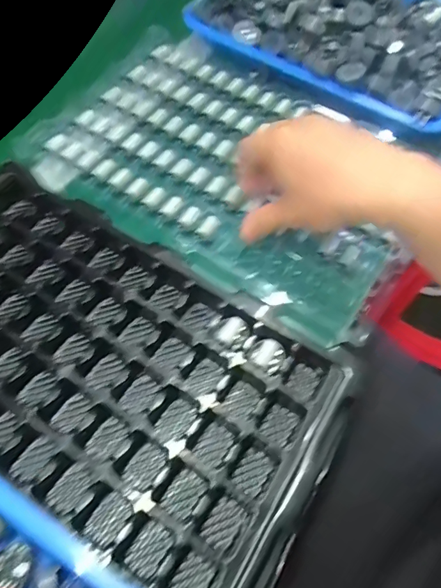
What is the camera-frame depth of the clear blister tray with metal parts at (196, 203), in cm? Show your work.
Edges: (17, 142), (348, 331)
Real size parallel to the image plane ≈ 37.0 cm
Size in the image = √((348 − 17)² + (331 − 142)²) = 381 px
Focal length ≈ 440 px
Distance = focal length × real size / size in the image = 440 × 37.0 / 381 = 42.7 cm
